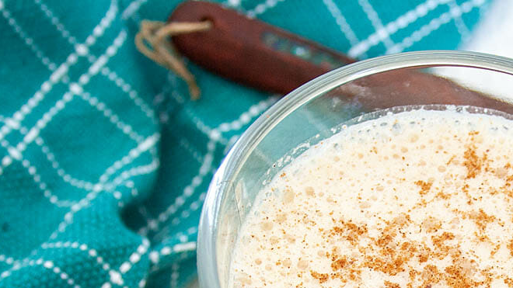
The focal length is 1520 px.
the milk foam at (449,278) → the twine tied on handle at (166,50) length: 0.149 m
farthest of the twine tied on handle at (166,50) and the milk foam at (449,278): The twine tied on handle
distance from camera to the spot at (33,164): 0.382 m
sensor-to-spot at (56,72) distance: 0.392 m
